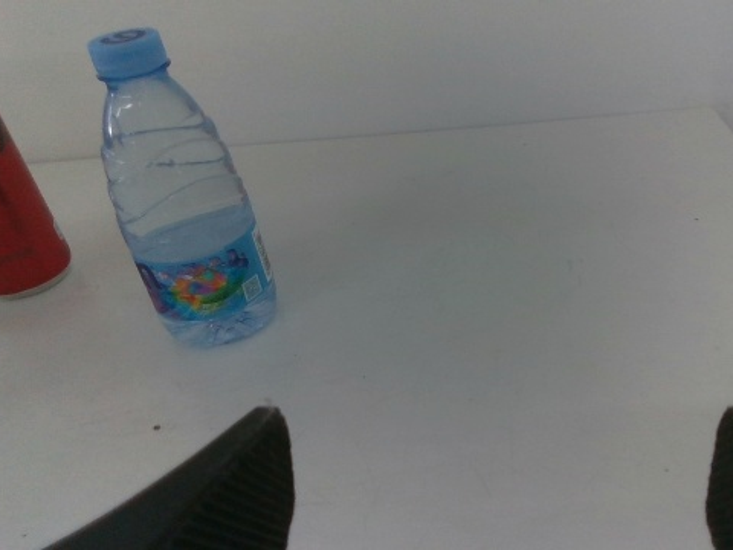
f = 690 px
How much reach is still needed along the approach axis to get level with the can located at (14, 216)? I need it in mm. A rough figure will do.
303 millimetres.
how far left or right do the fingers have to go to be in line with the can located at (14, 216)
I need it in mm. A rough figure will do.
280 millimetres to the left.
